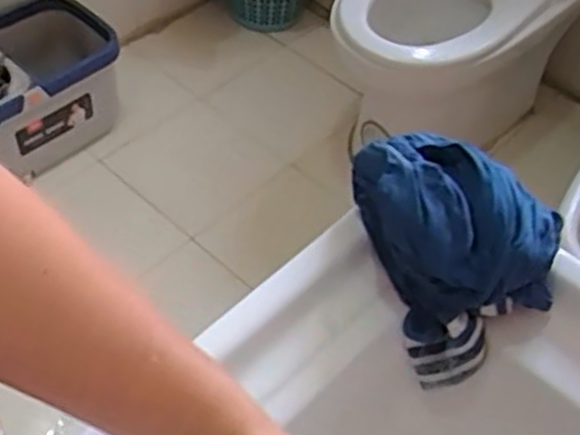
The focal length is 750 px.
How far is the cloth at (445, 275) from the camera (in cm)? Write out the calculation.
Opposite edges: (431, 133), (431, 388)
Actual size ≈ 18.5 cm
Apparent size = 388 - 133 = 255 px
Depth = focal length × actual size / apparent size = 750 × 18.5 / 255 = 54.4 cm
